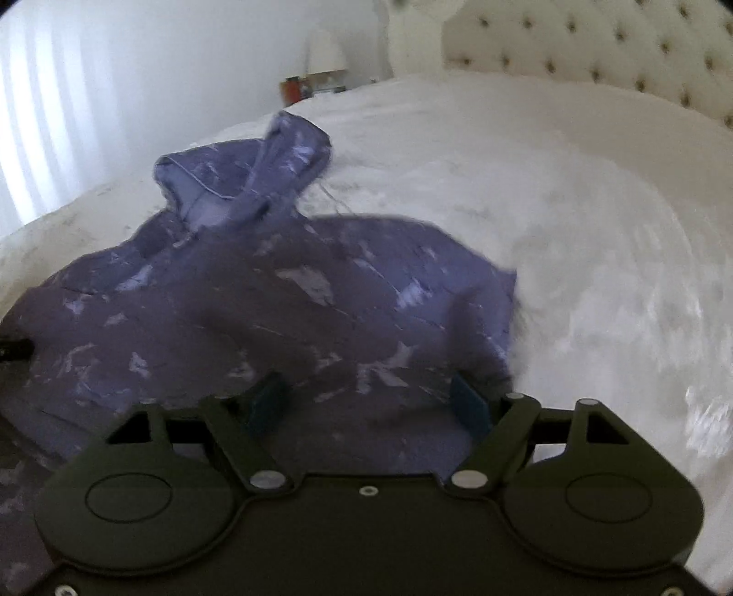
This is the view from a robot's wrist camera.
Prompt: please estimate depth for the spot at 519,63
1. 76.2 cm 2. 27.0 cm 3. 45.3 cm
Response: 1.

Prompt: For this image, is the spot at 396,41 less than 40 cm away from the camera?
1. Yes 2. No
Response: 2.

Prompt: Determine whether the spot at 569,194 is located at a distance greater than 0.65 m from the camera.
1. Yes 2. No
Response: 2.

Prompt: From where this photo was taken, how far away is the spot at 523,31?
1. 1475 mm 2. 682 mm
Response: 2.

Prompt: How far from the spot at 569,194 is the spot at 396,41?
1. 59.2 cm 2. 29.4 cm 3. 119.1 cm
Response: 3.

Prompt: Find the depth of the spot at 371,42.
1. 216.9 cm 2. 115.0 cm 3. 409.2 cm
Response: 2.

